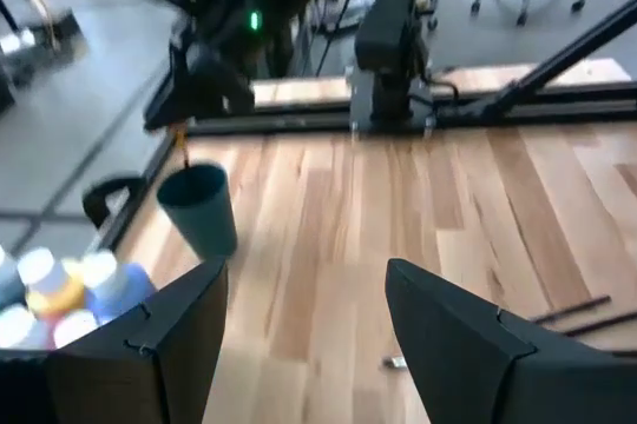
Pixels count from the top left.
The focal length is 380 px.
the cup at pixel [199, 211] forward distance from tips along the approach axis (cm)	27.9
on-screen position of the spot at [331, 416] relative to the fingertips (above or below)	below
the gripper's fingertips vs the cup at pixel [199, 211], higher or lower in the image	lower
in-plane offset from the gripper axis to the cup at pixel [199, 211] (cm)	8.9 to the left / 7.7 down
